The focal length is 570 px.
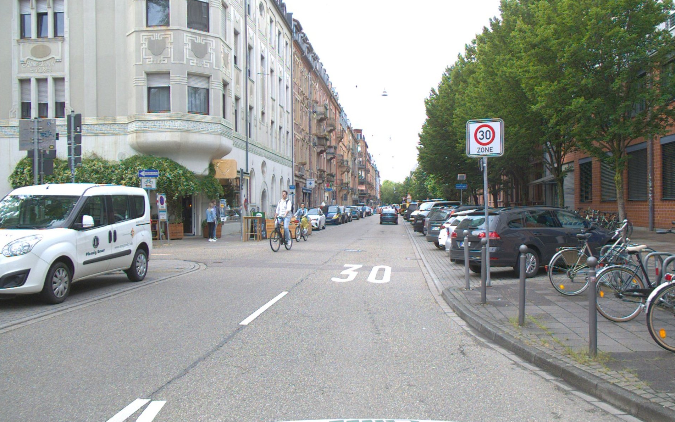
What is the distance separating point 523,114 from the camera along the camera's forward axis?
29.0 m

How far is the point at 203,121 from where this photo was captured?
2626 centimetres

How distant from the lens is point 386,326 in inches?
295

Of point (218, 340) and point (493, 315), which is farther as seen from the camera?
point (493, 315)

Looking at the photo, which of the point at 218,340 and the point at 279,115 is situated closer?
the point at 218,340

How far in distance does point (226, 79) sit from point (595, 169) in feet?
67.5

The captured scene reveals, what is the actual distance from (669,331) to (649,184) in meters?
22.1

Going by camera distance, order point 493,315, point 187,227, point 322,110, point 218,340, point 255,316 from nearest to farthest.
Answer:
point 218,340 < point 493,315 < point 255,316 < point 187,227 < point 322,110

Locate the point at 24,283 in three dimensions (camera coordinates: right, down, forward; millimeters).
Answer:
(-4427, 974, 8166)

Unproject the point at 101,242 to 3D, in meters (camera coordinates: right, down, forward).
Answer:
(-4.12, 0.52, 10.03)

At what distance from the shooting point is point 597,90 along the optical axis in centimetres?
1849

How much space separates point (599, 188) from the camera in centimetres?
3118

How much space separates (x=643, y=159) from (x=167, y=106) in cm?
2176

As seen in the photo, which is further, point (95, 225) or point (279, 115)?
point (279, 115)

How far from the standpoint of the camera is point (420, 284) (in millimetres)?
11468

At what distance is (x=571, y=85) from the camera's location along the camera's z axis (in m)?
18.8

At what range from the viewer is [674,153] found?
23.0 m

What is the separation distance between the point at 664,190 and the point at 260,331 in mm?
22405

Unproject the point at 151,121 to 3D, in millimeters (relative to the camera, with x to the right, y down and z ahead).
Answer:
(-8321, -3823, 25664)

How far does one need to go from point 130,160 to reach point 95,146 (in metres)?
2.09

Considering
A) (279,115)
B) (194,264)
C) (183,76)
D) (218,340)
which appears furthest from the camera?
(279,115)

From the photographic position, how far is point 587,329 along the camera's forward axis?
256 inches

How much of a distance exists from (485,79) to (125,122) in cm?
1683
